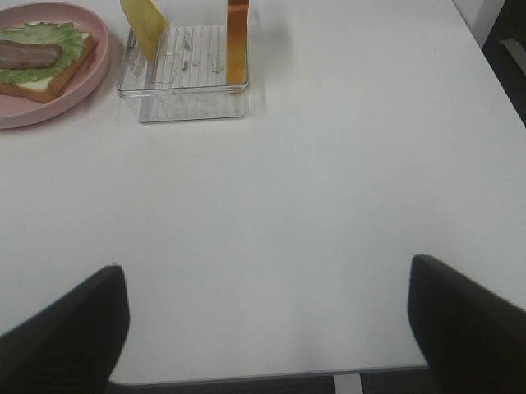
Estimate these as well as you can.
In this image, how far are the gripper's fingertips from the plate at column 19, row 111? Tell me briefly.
Around 437 millimeters, I'd say.
